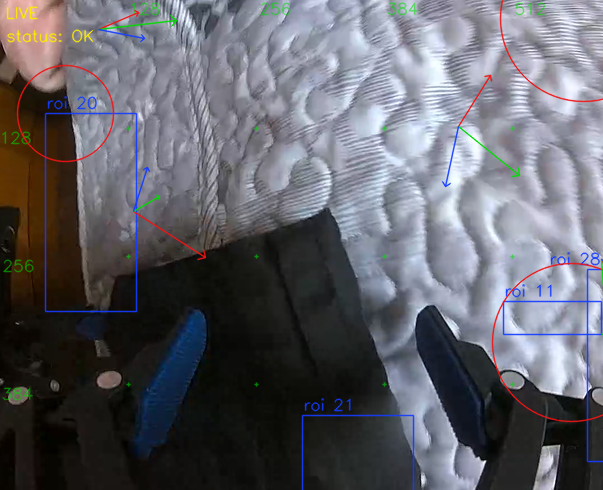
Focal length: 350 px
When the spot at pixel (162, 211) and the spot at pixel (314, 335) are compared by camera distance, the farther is the spot at pixel (162, 211).
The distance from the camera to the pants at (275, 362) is 14 cm.
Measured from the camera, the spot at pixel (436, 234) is 13 cm away.
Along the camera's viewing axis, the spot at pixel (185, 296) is 16 cm out.
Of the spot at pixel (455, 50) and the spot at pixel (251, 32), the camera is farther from the spot at pixel (251, 32).
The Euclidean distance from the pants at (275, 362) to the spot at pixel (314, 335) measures 2 cm.
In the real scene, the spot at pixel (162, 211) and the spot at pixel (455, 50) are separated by 18 cm, point to point.
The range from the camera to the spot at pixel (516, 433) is 6 cm.
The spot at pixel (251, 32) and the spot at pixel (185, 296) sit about 14 cm from each other.
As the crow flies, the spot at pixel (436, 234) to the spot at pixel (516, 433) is 8 cm.
